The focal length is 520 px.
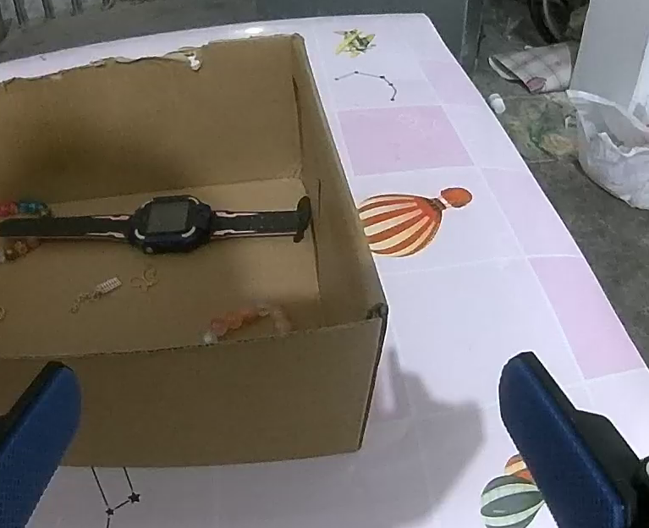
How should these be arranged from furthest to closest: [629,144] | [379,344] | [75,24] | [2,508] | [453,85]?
[75,24] > [629,144] > [453,85] > [379,344] > [2,508]

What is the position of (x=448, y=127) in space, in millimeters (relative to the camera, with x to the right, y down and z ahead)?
(107, -115, 426)

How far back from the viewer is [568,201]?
3.571 ft

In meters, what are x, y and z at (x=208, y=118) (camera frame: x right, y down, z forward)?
(-0.078, -0.098, 0.336)

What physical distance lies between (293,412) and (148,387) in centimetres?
5.7

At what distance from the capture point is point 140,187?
36.6cm

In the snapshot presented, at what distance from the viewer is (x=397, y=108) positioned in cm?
44.8

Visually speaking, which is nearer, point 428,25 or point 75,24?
point 428,25

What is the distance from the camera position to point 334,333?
0.16m

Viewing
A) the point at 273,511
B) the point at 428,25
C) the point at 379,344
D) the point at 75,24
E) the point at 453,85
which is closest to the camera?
the point at 379,344

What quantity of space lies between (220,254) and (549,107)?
1.32m

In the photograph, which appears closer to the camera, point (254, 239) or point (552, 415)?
point (552, 415)

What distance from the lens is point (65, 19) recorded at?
1.97 metres

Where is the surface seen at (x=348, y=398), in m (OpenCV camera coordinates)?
(0.009, 0.051, 0.195)

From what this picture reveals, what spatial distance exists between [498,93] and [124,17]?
5.119 ft

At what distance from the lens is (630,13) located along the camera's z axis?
103.1 centimetres

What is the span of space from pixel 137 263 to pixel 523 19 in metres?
1.73

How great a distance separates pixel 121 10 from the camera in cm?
198.4

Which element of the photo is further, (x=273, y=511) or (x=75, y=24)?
(x=75, y=24)

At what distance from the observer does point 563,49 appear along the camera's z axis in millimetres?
1433

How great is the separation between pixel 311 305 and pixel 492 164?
0.20 m

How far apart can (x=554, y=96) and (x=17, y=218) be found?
1.47m

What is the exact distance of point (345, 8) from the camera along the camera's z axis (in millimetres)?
1128
